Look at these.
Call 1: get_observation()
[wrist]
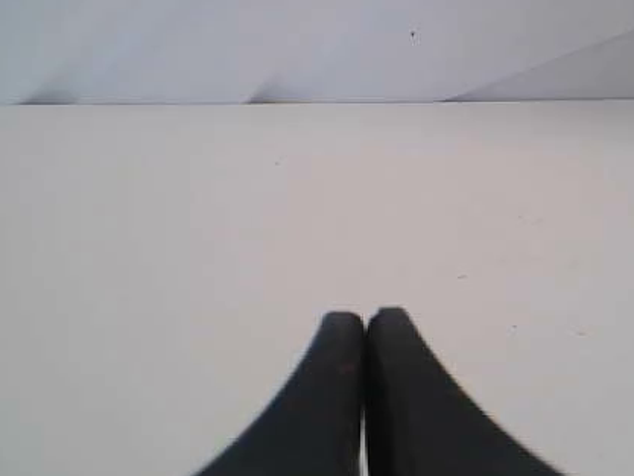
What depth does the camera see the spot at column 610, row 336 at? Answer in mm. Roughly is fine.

~393 millimetres

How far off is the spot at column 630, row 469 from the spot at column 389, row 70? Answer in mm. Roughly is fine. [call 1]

~409 millimetres

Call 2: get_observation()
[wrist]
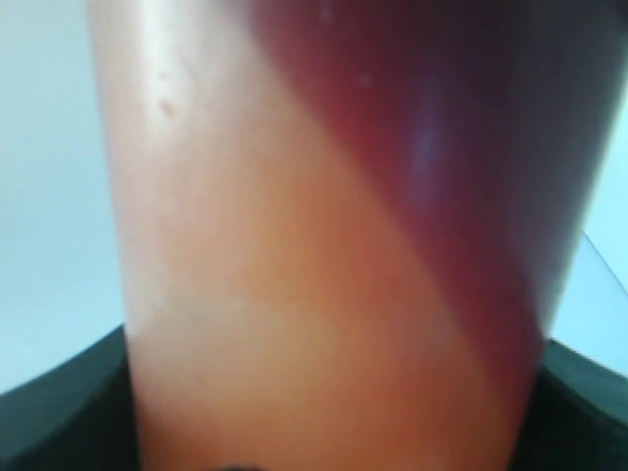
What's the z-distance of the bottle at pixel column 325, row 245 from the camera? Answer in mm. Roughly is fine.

~62 millimetres

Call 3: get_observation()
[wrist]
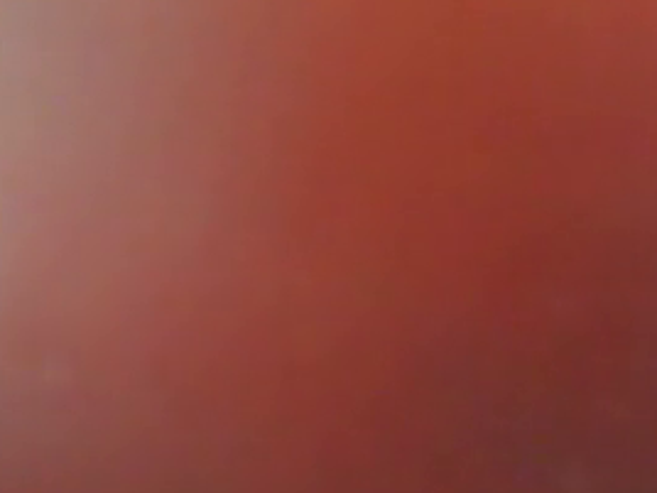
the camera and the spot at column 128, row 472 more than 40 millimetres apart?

yep

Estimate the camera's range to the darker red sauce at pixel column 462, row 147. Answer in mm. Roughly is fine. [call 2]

~58 millimetres

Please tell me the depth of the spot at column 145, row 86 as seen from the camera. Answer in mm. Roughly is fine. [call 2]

~62 millimetres

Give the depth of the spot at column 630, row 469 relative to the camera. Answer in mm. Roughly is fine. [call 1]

~325 millimetres

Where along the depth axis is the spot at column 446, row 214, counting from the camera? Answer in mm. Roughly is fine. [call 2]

~61 millimetres

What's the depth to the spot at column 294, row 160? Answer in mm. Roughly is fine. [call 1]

~577 millimetres

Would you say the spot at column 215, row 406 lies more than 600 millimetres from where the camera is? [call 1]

nope

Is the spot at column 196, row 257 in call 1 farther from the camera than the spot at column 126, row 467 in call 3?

yep

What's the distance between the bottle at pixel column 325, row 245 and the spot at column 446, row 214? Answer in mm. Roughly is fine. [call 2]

~16 millimetres

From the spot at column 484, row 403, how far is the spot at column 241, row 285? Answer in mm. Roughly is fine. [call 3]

~15 millimetres

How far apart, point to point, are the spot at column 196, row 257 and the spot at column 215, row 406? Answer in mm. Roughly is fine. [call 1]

~129 millimetres

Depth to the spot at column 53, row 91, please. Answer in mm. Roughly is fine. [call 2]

~309 millimetres

